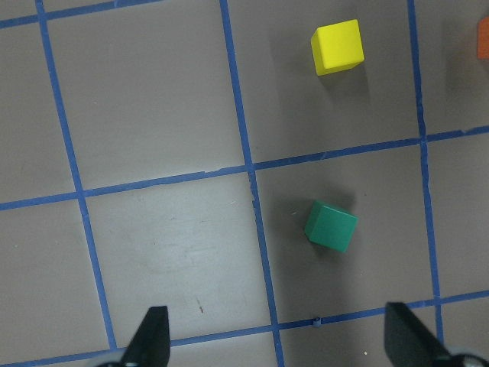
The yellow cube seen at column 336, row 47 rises two inches from the table.
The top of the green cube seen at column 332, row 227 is two inches above the table.
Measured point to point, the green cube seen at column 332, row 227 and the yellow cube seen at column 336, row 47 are nine inches apart.
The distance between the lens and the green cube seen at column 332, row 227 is eighteen inches.
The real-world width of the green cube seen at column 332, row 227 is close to two inches.
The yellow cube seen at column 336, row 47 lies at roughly seventeen inches from the camera.
